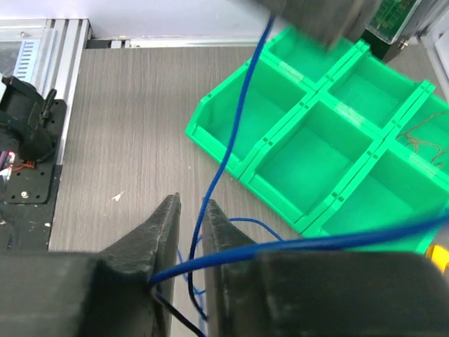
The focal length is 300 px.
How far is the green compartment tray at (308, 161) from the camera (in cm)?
46.7
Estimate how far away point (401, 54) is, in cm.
61.4
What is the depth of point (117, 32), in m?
0.687
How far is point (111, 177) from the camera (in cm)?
50.9
